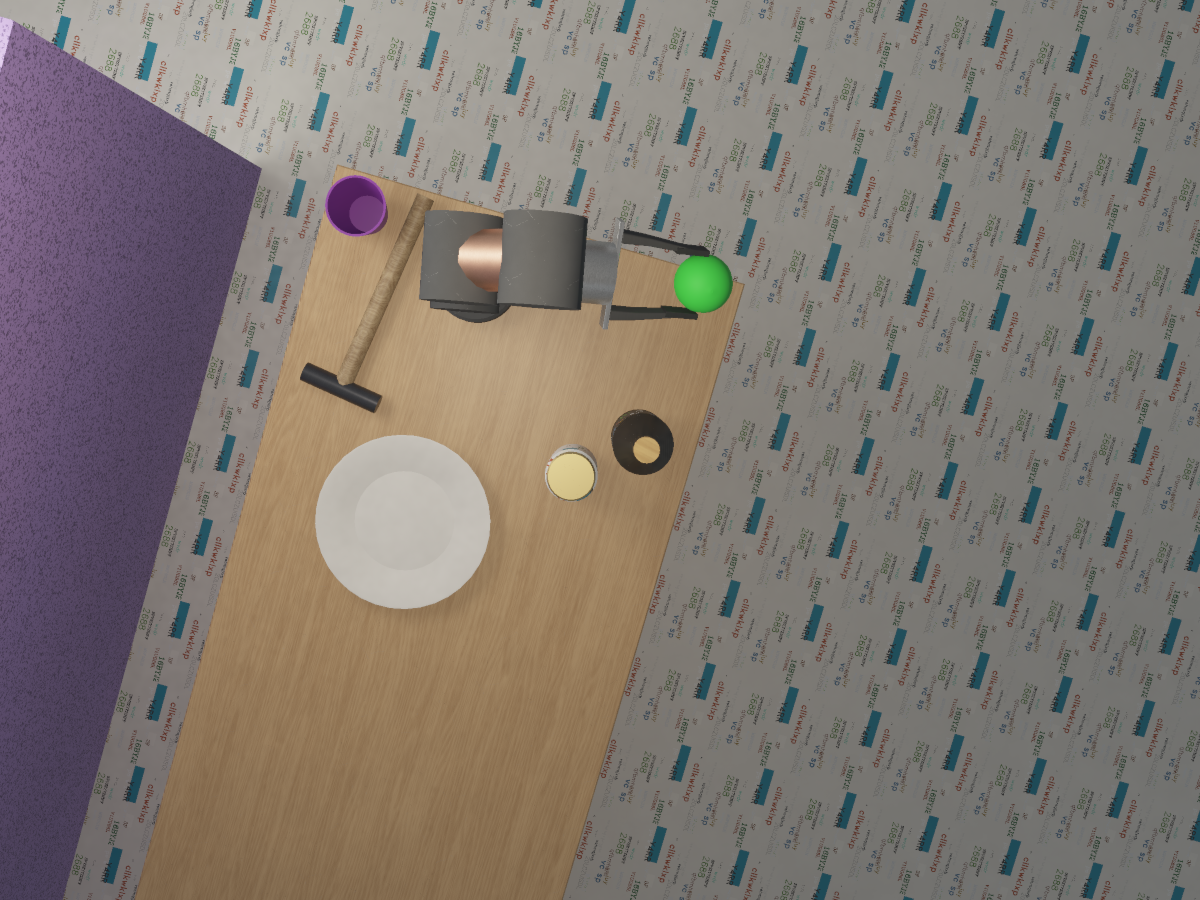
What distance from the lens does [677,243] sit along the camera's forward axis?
4.876 feet

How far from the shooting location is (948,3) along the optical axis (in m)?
2.40

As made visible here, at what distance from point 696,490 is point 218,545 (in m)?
0.89

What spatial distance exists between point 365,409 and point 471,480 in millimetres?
174

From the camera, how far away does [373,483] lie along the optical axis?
1.83m

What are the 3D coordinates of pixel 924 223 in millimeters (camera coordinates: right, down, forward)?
(591, -412, 2427)

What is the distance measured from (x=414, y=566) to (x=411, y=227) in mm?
463

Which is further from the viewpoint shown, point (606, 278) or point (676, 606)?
point (676, 606)

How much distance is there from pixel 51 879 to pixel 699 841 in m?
1.18

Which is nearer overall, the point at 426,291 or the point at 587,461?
the point at 426,291

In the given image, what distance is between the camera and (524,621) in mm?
1850

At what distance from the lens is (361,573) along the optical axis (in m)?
1.83

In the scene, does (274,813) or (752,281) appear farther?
(752,281)

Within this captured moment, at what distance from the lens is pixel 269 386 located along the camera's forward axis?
2.44 meters

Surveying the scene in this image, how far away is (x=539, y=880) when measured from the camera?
1.87 metres

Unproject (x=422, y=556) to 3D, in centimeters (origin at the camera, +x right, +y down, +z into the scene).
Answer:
(-24.5, 14.7, 184.0)

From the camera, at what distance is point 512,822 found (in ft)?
6.13
